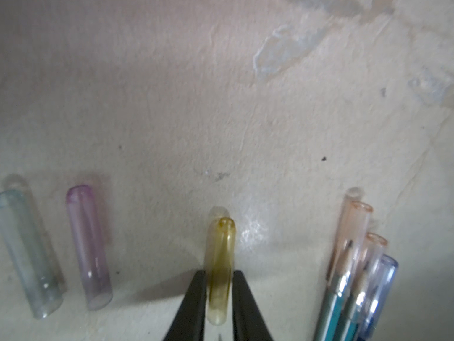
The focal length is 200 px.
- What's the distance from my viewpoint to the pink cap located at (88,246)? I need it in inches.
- Approx. 3.1 in
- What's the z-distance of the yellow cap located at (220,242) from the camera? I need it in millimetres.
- Approx. 89 mm
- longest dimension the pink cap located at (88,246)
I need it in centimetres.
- Approx. 5.3 cm
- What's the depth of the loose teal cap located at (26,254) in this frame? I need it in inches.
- Approx. 3.1 in
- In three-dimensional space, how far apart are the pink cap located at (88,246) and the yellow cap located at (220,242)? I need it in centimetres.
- Approx. 5.3 cm
